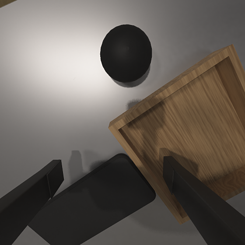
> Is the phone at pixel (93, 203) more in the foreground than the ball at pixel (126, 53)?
no
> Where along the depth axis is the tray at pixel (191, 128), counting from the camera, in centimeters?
That's 14.7 cm.
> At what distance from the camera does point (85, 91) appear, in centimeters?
Close to 13.8 cm.
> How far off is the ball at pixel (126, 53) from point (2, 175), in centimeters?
Roughly 19.6 cm in a straight line.
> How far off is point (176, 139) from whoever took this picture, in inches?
5.9 in, roughly.
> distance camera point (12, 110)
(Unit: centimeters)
Somewhere near 14.1 cm.
